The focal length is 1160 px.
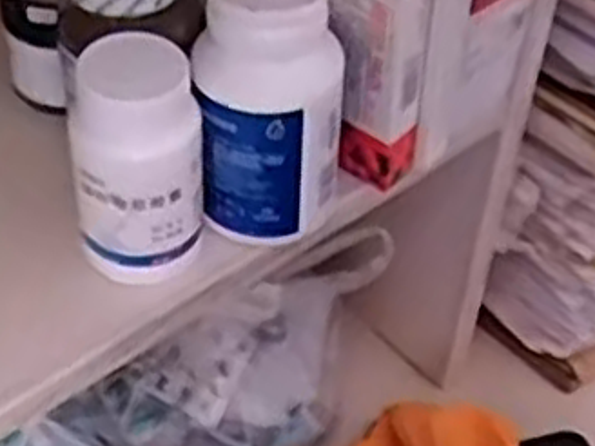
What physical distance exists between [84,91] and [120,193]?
4.4 cm

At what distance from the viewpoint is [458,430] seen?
666 mm

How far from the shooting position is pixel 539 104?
668mm

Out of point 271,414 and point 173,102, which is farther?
point 271,414

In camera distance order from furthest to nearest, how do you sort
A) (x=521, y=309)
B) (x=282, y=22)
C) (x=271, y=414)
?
(x=521, y=309) > (x=271, y=414) > (x=282, y=22)

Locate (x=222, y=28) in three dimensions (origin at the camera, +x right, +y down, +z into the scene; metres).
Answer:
(-0.029, -0.074, 0.444)

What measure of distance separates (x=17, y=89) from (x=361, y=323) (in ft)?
1.033

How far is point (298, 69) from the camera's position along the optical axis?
45.0 cm

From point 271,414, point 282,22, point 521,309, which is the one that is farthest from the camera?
point 521,309

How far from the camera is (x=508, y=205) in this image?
68.5cm

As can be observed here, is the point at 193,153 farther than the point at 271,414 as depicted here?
No

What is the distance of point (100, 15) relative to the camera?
468 mm

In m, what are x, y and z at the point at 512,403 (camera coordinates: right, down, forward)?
(0.137, 0.115, 0.748)

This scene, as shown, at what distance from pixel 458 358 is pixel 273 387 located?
16.9cm

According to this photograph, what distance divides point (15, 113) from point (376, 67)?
180 mm

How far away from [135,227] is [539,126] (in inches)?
11.47

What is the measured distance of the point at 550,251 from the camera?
0.721 metres

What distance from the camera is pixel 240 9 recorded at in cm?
43.4

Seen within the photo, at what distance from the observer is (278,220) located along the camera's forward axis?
49.5 centimetres

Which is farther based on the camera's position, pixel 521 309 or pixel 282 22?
pixel 521 309

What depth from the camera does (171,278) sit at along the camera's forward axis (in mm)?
503

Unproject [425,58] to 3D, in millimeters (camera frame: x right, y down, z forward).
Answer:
(55, -70, 502)

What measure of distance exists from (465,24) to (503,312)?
29.7 centimetres
